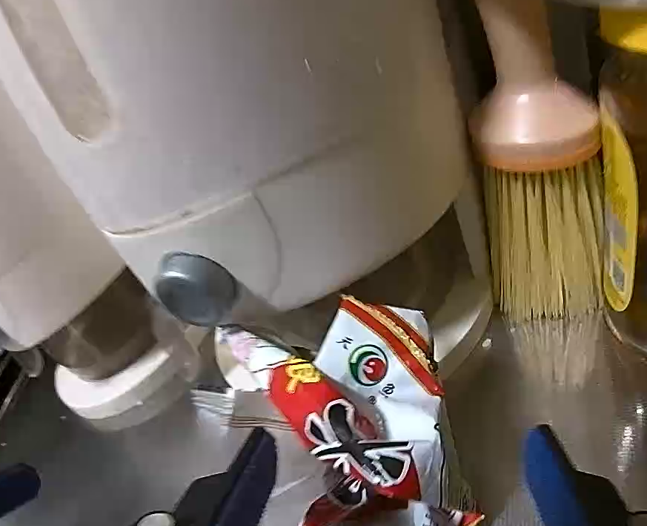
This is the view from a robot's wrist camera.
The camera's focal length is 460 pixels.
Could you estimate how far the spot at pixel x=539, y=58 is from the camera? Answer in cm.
About 13.1cm.
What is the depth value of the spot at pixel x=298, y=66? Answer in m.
The spot at pixel x=298, y=66 sits about 0.105m away.
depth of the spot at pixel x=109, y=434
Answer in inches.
About 9.7in.
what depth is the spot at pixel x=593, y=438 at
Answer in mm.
It's 137mm away.
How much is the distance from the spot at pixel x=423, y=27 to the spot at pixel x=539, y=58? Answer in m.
About 0.043m.
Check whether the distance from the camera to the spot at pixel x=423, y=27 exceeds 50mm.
Yes.
